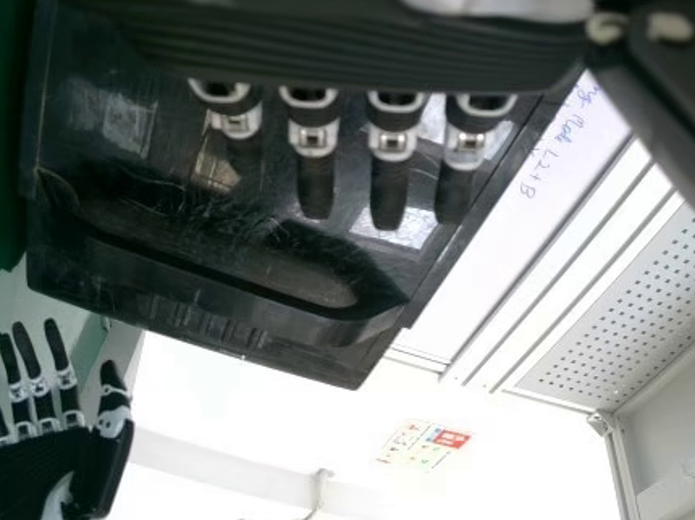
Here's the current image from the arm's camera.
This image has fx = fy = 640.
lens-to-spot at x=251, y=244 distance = 0.35m
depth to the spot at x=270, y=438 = 1.06m
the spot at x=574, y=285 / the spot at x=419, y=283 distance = 0.47m
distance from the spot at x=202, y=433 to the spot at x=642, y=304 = 0.74m
